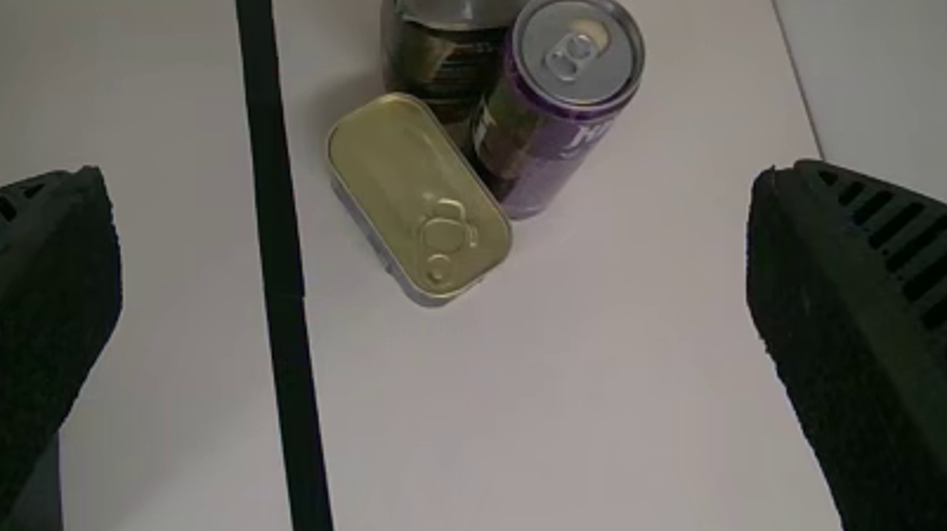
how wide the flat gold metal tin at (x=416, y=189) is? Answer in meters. 0.058 m
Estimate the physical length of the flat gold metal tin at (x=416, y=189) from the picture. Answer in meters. 0.102 m
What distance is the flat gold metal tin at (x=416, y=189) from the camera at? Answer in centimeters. 44.3 cm
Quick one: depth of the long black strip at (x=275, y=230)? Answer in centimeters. 47.2 cm
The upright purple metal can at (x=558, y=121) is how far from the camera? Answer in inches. 14.5 in
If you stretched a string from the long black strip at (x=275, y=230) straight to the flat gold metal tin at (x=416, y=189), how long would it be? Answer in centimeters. 8.3 cm
